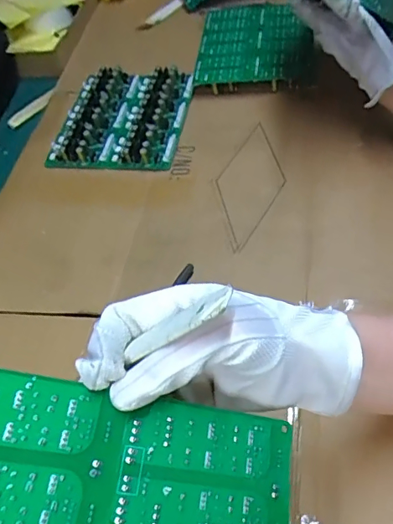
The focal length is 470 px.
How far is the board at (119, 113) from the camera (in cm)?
67.3
